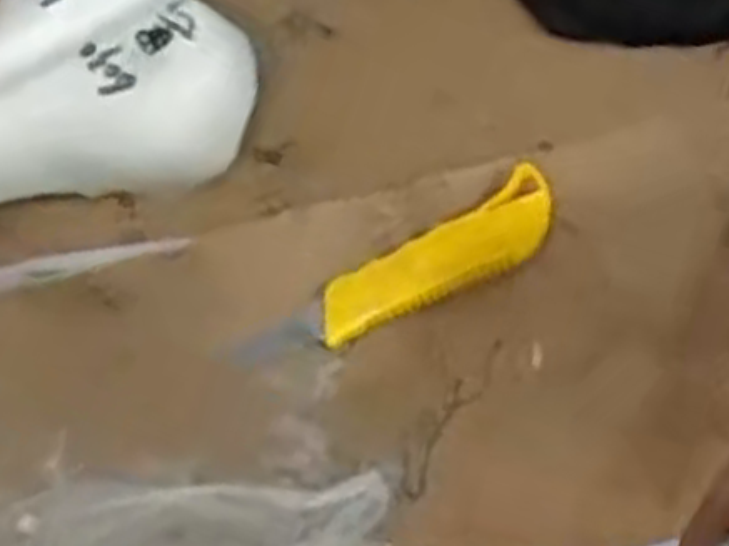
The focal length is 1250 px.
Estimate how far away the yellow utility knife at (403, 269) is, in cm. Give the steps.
Edges: (250, 364), (548, 179)
True size across the line of sight ~ 17.4 cm
Size in pixels = sqrt((548 - 250)**2 + (364 - 179)**2) = 351 px
Distance = focal length * true size / size in pixels = 1250 * 17.4 / 351 = 62.0 cm
